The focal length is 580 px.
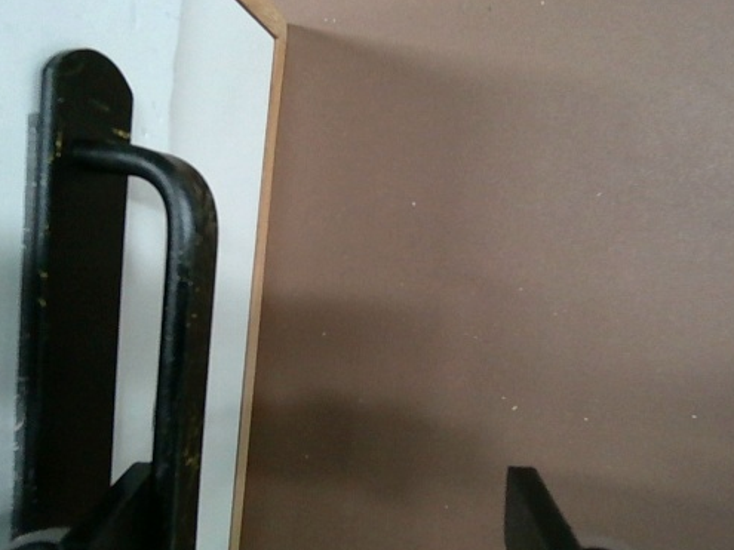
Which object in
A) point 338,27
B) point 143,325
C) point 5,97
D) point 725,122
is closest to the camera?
point 5,97

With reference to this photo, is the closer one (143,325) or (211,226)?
(211,226)

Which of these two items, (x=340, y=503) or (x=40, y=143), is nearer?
(x=40, y=143)

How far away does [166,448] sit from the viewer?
5.05 inches

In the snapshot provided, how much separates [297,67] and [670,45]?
0.17 m

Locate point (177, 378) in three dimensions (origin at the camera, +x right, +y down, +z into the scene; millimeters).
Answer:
(-42, 23, 126)

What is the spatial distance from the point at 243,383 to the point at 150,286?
0.12 meters

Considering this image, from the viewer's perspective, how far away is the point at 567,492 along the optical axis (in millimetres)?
266

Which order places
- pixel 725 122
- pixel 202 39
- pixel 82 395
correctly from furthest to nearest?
pixel 725 122, pixel 202 39, pixel 82 395

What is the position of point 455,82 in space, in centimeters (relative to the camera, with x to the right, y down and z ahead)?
(4.2, -9.1, 27.0)

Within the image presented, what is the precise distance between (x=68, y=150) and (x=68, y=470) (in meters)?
0.08

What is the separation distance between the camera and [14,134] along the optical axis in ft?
0.42

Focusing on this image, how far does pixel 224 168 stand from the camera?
0.25 m

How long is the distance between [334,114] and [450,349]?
12.8 cm

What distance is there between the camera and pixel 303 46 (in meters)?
0.29

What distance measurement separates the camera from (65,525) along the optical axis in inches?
5.74

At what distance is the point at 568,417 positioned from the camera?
0.868 feet

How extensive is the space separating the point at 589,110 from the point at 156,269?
0.20 meters

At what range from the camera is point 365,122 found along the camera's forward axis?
280mm

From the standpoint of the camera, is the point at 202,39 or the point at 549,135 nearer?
the point at 202,39

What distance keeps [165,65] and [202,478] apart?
18.2 cm

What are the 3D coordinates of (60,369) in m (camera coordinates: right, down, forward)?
(-0.074, 0.023, 0.139)

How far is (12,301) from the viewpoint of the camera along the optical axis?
0.430 ft
